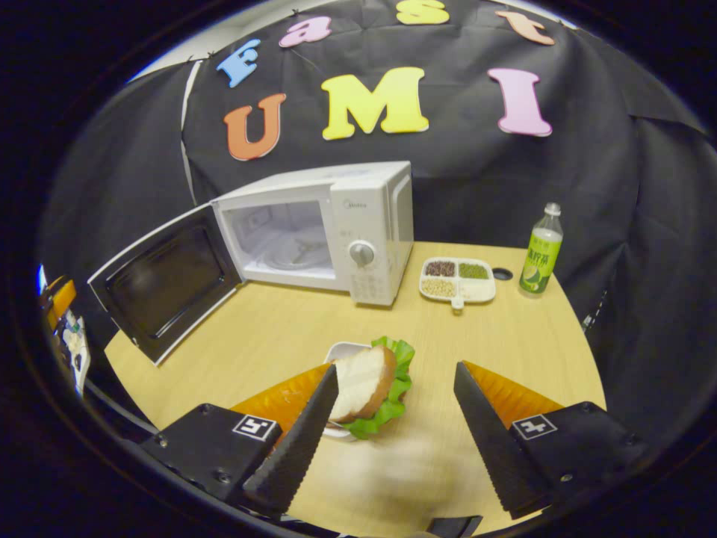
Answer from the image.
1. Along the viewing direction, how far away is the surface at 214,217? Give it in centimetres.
45
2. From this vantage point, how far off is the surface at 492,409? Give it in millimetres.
75
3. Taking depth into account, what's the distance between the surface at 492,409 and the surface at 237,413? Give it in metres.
0.11
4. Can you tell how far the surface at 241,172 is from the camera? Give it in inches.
33
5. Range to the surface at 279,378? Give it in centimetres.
32
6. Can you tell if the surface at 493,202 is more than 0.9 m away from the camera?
No
